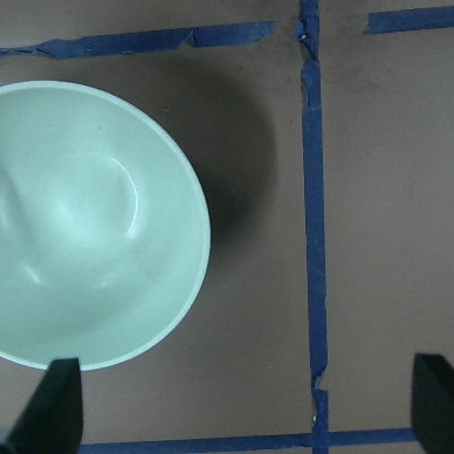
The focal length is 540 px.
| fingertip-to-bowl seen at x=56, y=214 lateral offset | 9.1cm to the left |
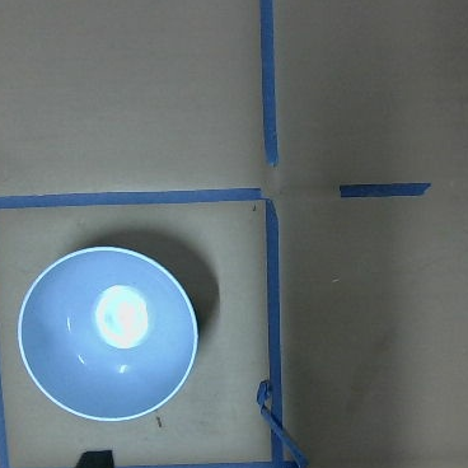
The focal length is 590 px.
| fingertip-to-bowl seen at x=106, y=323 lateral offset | 13.5cm to the left |
